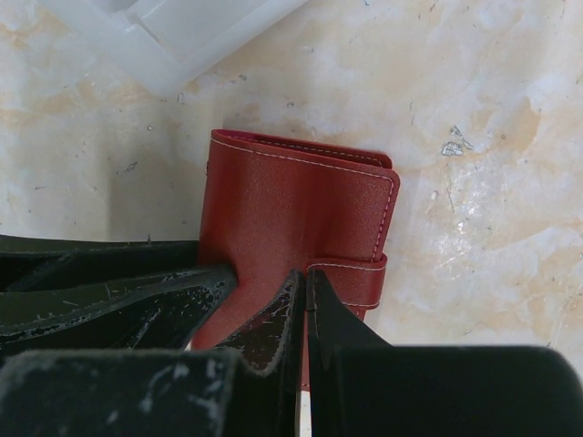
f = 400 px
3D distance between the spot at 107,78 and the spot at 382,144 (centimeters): 12
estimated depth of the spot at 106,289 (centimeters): 13
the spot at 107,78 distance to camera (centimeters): 17
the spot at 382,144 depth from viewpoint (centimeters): 16
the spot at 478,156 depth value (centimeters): 15
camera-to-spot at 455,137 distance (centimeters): 15
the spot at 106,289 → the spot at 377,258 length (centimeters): 10
